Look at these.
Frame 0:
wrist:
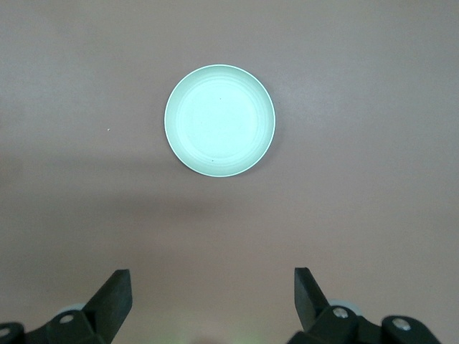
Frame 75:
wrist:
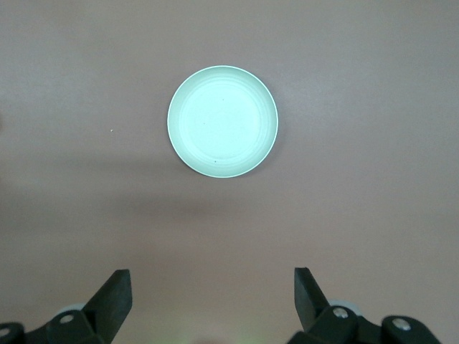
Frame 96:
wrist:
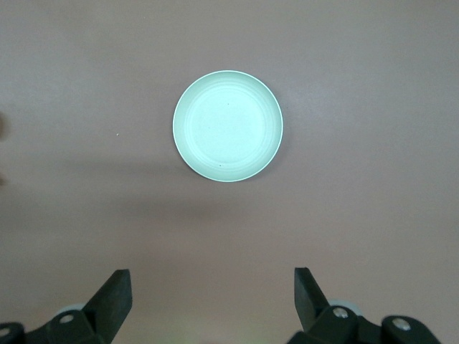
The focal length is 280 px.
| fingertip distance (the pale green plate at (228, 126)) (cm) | 44.5 |
